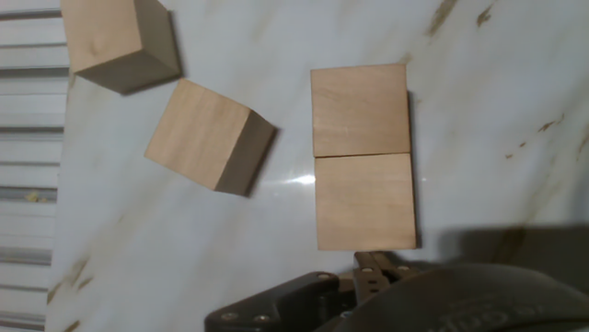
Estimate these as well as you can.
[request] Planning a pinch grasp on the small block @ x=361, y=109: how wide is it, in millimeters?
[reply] Approximately 49 mm.
